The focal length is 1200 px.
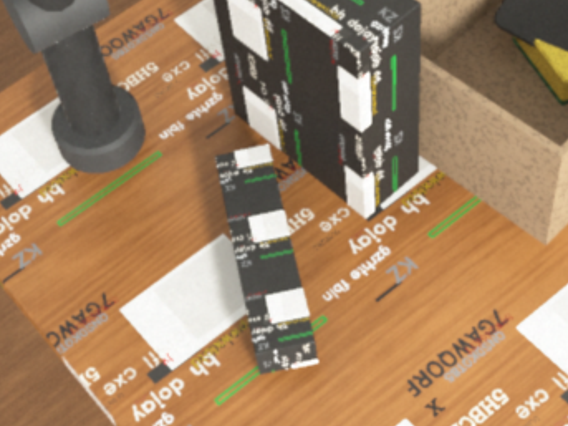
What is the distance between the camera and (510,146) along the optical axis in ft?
2.995

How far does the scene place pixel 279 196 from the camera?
97.6 centimetres

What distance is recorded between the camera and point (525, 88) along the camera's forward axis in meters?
1.056

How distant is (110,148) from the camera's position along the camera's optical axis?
102.2 centimetres

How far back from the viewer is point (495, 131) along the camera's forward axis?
0.915 m

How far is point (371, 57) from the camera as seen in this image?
2.771ft

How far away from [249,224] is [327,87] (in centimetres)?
13.7

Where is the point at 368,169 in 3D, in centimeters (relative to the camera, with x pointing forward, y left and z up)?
(94.8, -6.6, 3.4)

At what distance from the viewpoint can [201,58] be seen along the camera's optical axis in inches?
43.80

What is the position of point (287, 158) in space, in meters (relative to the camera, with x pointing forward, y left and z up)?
(1.041, -0.003, 0.047)

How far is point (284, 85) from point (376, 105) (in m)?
0.094

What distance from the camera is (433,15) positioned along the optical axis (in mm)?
1032
